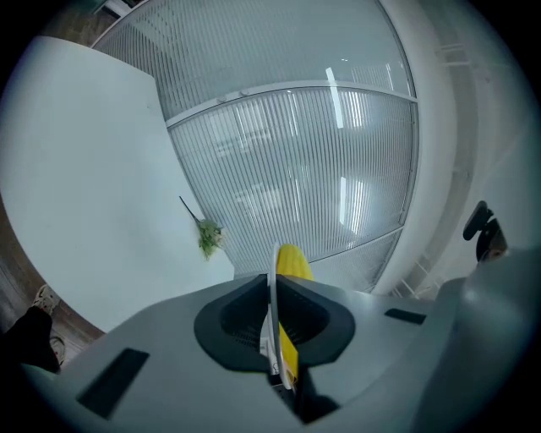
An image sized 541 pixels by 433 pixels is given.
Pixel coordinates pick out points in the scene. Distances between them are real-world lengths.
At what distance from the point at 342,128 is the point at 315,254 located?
0.802m

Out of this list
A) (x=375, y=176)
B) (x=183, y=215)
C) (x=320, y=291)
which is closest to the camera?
(x=320, y=291)

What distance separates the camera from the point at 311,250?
2.800ft

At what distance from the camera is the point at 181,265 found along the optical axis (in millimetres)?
375

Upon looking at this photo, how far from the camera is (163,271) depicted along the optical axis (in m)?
0.291

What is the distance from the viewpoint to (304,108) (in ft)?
1.508

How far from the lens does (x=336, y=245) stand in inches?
34.07

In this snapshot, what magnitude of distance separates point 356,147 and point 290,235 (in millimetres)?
626

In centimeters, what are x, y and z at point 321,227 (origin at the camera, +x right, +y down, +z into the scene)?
(31.7, 7.7, 77.0)

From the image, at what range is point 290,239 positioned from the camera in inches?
30.84

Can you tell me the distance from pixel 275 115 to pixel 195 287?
0.772 m

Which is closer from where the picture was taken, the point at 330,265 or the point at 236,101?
the point at 236,101

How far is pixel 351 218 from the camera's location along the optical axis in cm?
76.7

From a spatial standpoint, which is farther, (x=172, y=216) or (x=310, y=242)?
(x=310, y=242)

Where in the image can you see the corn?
(293, 262)

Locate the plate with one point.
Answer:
[273,317]

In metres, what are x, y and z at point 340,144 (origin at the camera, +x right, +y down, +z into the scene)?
(0.346, -0.360, 0.546)

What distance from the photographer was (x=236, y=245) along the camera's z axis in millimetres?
758

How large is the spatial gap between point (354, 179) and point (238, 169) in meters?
0.633
